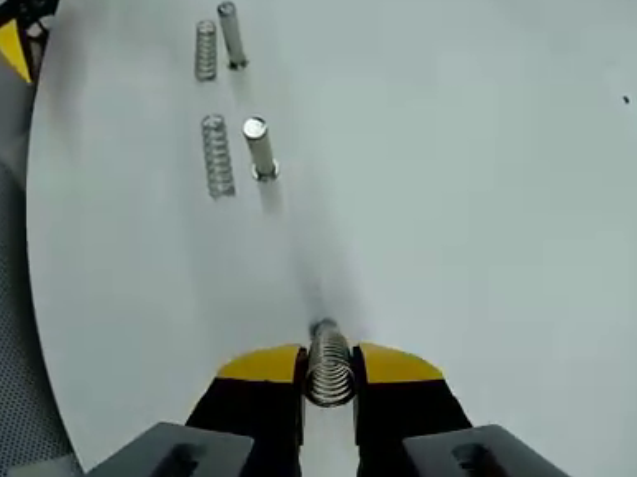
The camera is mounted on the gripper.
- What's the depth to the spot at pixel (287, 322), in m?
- 0.197 metres
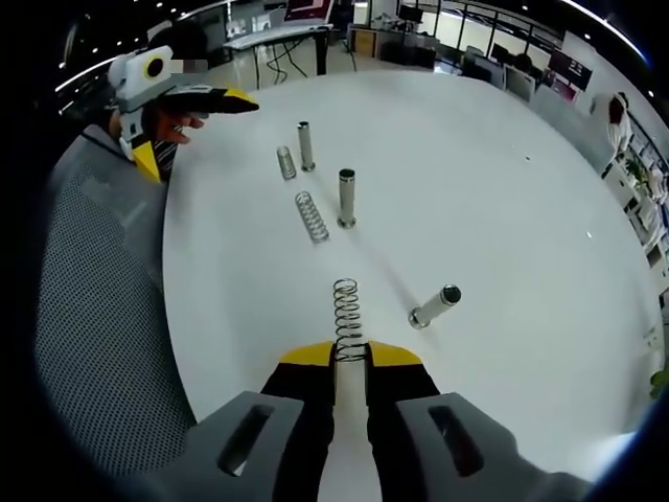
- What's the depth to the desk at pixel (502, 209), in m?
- 0.220 metres
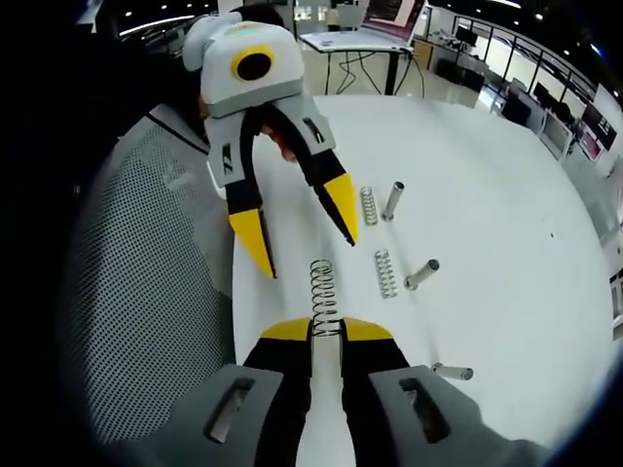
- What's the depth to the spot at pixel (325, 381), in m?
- 0.156 metres
